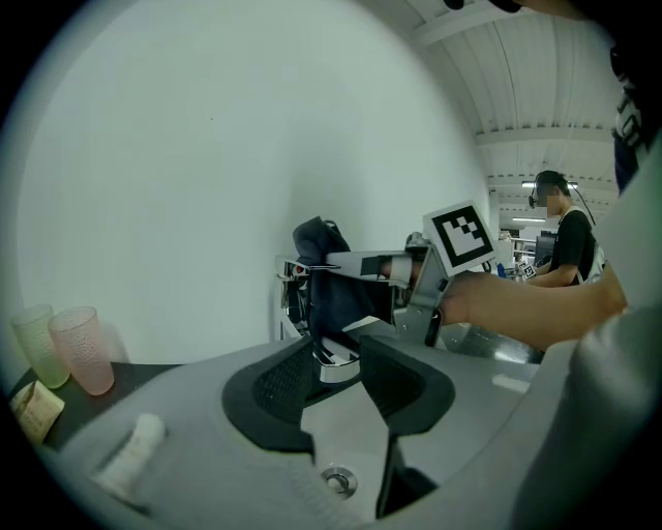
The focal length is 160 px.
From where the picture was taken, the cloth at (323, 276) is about 181 mm away.
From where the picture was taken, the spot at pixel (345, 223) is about 321 mm away.
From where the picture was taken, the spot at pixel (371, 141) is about 339 mm away.
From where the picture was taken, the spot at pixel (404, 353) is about 64 mm away.
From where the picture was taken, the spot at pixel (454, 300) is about 135 mm away.
